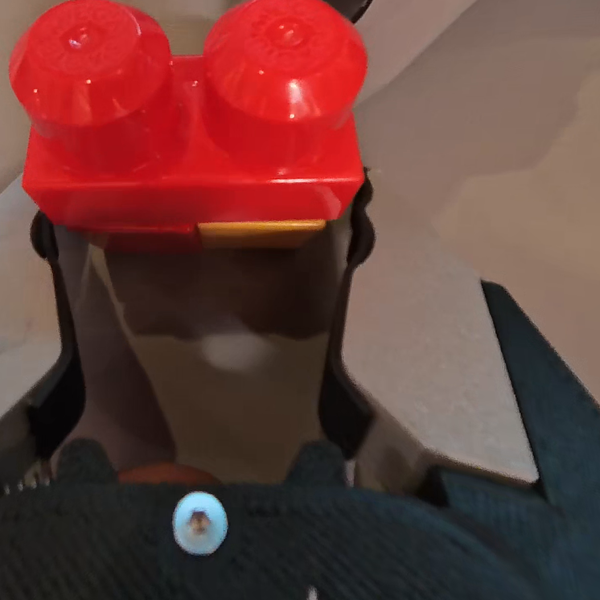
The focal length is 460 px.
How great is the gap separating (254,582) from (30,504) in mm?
25

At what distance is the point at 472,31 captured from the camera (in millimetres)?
162

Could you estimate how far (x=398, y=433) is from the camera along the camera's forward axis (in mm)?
72

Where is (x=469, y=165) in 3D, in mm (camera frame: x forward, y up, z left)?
(160, 47, -53)

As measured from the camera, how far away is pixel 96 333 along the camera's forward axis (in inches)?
5.39

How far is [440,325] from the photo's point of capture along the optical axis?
0.288 feet

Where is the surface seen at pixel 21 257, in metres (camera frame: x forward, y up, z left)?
(0.083, 0.009, 0.056)

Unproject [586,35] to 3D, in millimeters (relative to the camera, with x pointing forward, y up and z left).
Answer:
(170, 96, -98)

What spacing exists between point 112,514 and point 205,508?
1.0cm

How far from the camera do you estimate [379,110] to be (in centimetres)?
15.5

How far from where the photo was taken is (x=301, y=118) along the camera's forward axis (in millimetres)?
67

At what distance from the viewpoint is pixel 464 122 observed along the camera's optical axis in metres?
0.161

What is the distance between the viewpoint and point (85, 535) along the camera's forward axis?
0.169ft

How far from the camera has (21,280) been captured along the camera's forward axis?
78 mm
